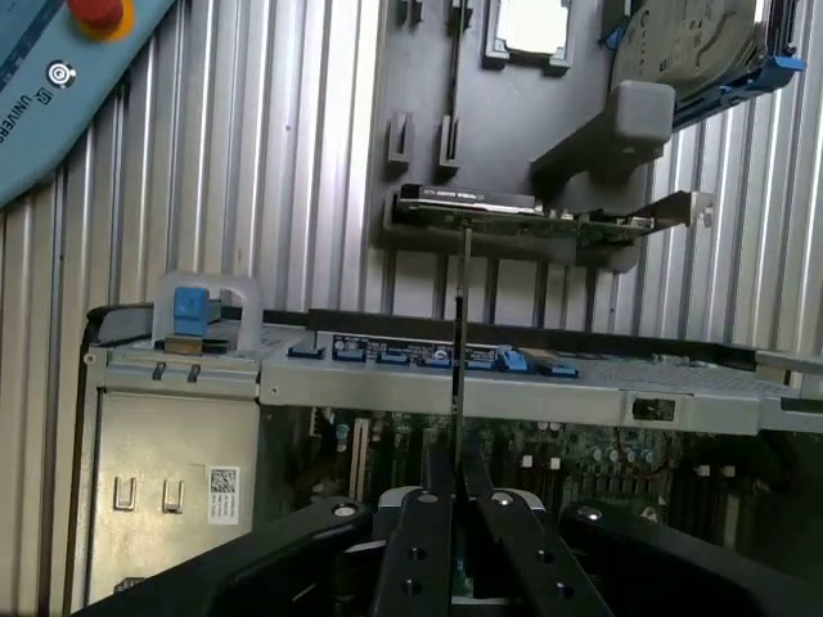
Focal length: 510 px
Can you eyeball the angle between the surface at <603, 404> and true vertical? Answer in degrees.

87

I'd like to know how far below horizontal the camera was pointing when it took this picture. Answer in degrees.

85

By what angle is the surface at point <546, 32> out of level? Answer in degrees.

2

